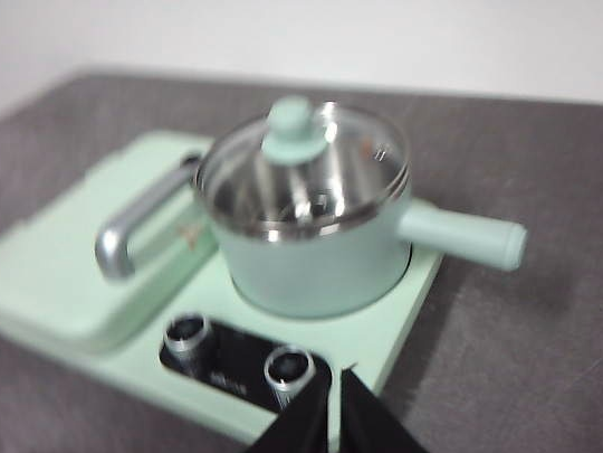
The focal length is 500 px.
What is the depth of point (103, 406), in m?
0.411
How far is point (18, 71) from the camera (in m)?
1.126
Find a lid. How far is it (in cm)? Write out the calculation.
Pixel: (304, 172)
Endpoints: (197, 178), (407, 155)
Apparent span = sqrt((407 - 197)**2 + (178 - 155)**2) = 211 px
Actual span ~ 15.3 cm
Depth = focal length * actual span / apparent span = 500 * 15.3 / 211 = 36.3 cm
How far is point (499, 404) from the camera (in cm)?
37.0
